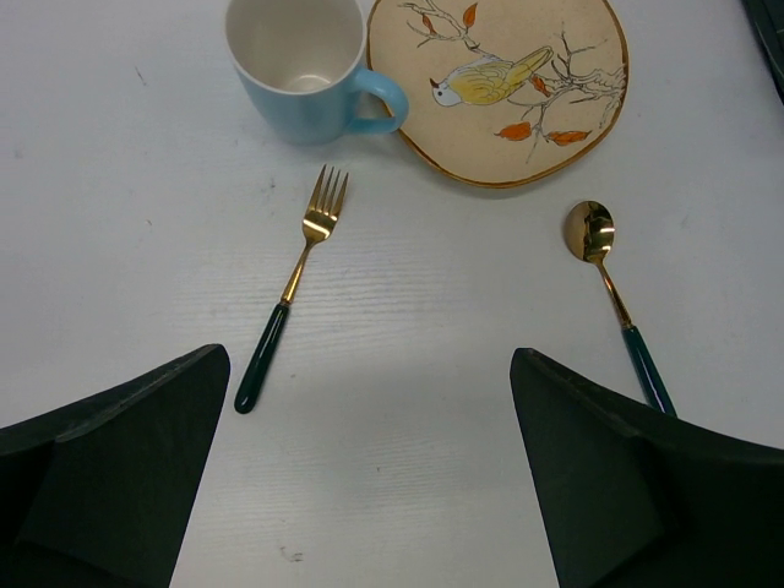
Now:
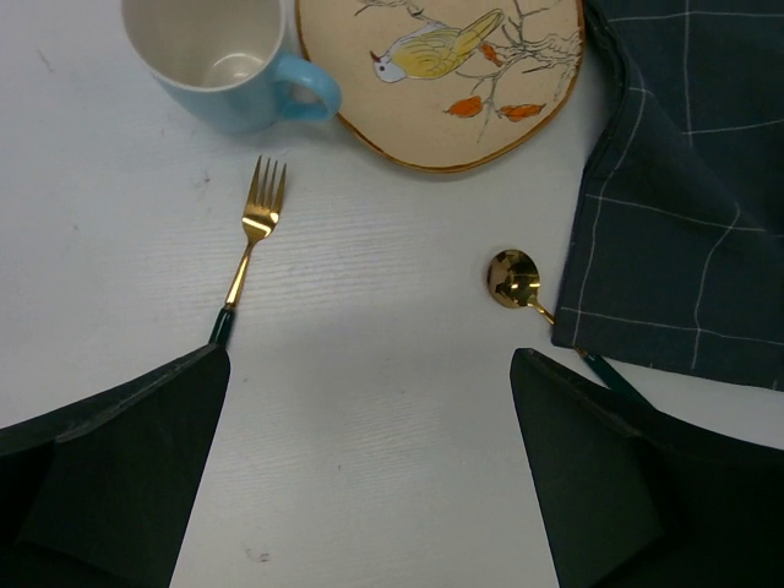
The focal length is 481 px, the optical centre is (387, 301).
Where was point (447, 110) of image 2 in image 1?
[498, 133]
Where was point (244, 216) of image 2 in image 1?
[305, 218]
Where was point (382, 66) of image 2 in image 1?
[440, 92]
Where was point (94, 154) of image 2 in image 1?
[173, 158]
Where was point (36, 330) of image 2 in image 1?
[103, 314]
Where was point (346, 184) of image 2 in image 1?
[400, 196]
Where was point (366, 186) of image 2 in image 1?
[420, 199]
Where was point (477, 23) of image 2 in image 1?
[528, 58]
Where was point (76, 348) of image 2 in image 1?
[138, 334]
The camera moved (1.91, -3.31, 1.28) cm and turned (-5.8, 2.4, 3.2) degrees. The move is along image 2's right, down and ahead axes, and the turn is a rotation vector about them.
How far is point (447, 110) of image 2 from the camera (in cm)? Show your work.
In image 1: (498, 133)
Lens distortion: small
Without the rotation = (498, 133) rotated by (5.8, -2.4, -3.2) degrees = (470, 72)
Disparity in y = 72 - 110 = -38 px
Pixels from centre = 72 - 301 = -229 px
Depth = (focal length * move down - pixels from centre * move ahead) / disparity = (481 * (-3.31) - (-229) * 1.28) / (-38) = (-1592.11 - (-293.12)) / (-38) = -1298.99 / (-38) = 34.2 cm
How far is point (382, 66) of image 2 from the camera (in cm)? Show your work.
In image 1: (440, 92)
Lens distortion: small
Without the rotation = (440, 92) rotated by (5.8, -2.4, -3.2) degrees = (408, 30)
Disparity in y = 30 - 66 = -36 px
Pixels from centre = 30 - 301 = -271 px
Depth = (focal length * move down - pixels from centre * move ahead) / disparity = (481 * (-3.31) - (-271) * 1.28) / (-36) = (-1592.11 - (-346.88)) / (-36) = -1245.23 / (-36) = 34.6 cm
